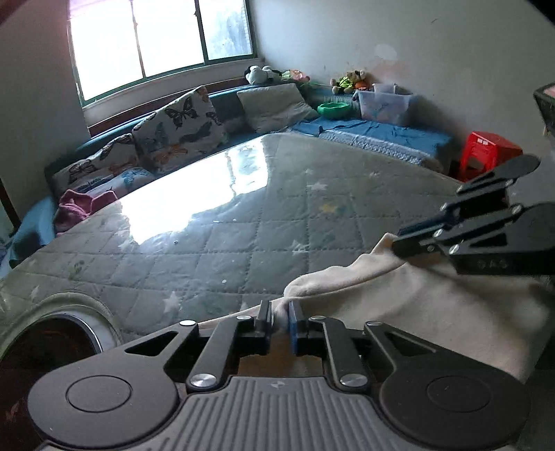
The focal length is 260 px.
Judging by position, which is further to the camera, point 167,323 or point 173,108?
point 173,108

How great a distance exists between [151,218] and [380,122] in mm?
1827

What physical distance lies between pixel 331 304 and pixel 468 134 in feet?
6.344

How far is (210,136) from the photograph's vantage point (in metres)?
1.634

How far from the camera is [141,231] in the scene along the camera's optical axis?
0.316 meters

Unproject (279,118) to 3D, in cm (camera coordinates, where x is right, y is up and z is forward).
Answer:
(0.4, 95.9, 183.1)

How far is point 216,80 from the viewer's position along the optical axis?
2219 millimetres

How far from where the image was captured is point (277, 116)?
1.844 meters

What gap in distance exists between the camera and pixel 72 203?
101.9 cm

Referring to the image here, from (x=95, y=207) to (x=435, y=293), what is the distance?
4.439ft

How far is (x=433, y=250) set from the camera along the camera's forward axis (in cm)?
17.7

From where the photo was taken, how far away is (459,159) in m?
1.411

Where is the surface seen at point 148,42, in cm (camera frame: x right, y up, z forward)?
(-124.3, 192.8, 167.1)

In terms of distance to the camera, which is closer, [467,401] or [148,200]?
[467,401]

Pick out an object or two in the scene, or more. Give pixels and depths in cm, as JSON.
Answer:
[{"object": "cloth", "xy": [416, 305], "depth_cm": 16.4}, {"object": "mattress", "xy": [243, 226], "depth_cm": 29.3}]

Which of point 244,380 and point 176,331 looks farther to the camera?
point 176,331

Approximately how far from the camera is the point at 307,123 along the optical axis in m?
1.752

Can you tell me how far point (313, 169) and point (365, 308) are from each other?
0.278 metres
